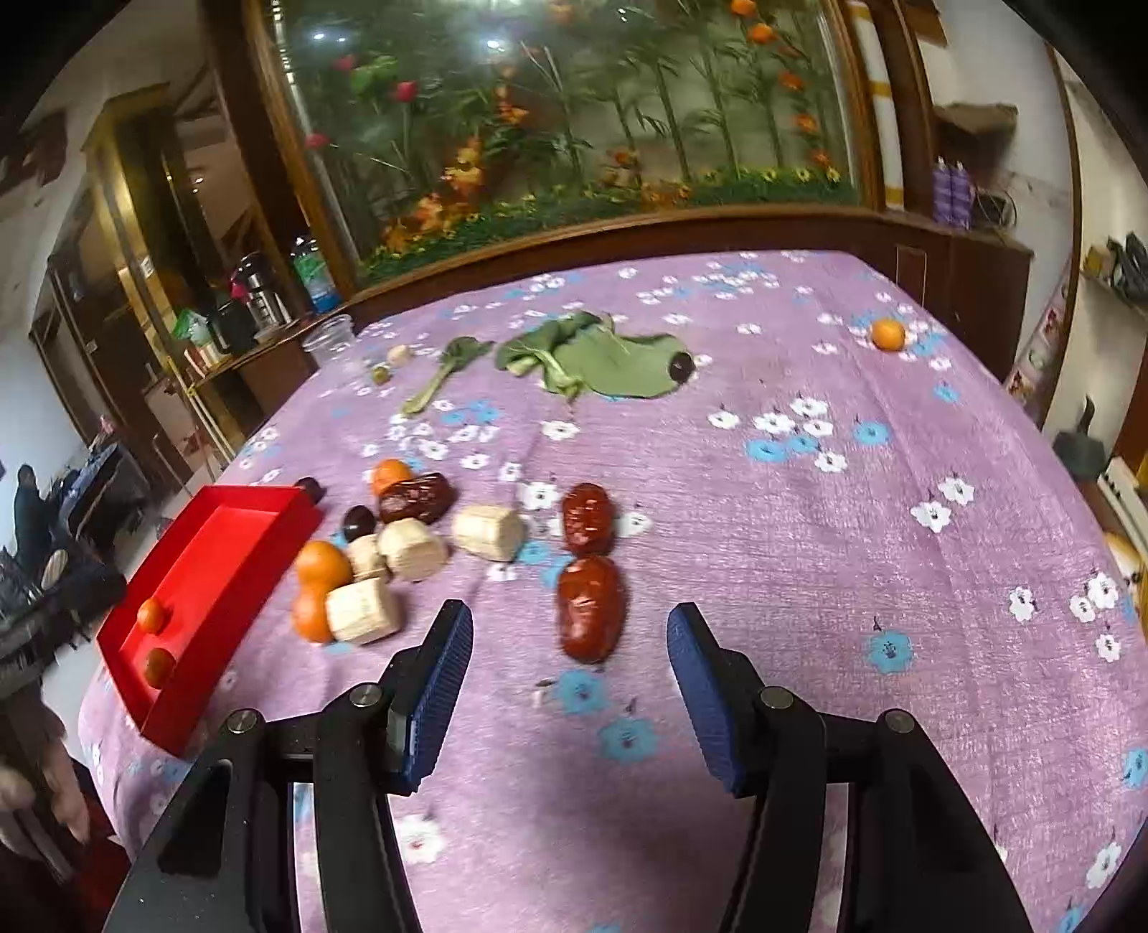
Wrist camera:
1. Would light from a torch held at the small orange at 887,331 have to travel left or right across the picture to reach the wrinkled red date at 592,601?
left
2. If an outpainting tool extended the scene outward past the small orange at 887,331, away from the wrinkled red date, which border would grow, right or left?
right
3. Ranking the objects by how close they appear to the image's bottom edge, closest first, does the small orange at 887,331 rank above the wrinkled red date?
no
4. Is `depth(the wrinkled red date) - depth(the small orange at 887,331)` negative or positive?
negative
5. Suppose another picture is butted against this photo's right edge. Is the purple flowered cloth at 867,522 nearer that shared border than the opposite edge?
yes
